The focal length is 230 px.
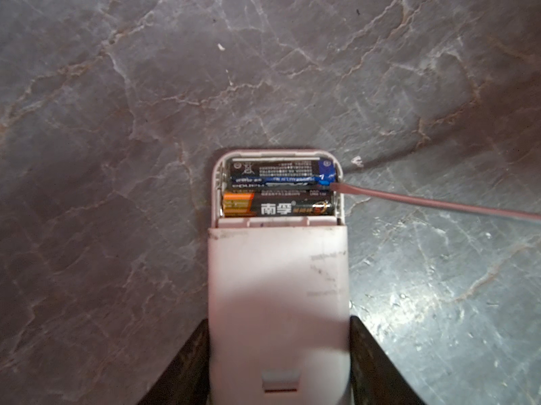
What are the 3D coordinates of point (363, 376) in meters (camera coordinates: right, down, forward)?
(0.030, 0.053, 0.074)

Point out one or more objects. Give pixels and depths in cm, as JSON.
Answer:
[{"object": "white remote control", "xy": [278, 273], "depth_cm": 8.4}, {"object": "thin shaft", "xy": [466, 208], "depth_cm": 10.0}]

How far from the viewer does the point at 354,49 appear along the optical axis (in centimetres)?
10.5

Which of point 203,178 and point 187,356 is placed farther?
point 203,178

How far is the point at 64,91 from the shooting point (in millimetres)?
106

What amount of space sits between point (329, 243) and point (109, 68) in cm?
12.1

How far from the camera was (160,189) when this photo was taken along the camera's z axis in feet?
0.339

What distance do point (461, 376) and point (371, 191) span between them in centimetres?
8.4

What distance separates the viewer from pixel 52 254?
10.3 centimetres

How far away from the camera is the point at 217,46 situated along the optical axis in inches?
4.18

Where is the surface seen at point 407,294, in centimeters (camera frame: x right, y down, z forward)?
(6.1, 3.8, 9.9)

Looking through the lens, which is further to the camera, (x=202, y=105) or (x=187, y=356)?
(x=202, y=105)

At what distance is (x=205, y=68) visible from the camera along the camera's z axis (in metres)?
0.106

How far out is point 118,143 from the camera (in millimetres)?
105

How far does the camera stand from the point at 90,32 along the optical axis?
10.8 cm

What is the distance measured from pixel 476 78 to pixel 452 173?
0.044m

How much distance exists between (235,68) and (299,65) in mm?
30

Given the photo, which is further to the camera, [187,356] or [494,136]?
[494,136]
